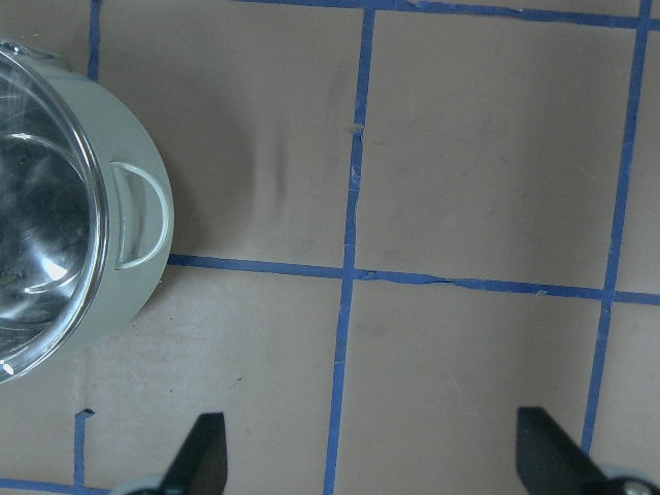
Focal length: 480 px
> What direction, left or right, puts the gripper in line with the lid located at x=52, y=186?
left
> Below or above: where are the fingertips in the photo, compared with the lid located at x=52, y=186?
below
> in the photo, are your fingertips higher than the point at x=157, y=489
yes
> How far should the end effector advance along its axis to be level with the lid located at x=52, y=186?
approx. 0.243 metres
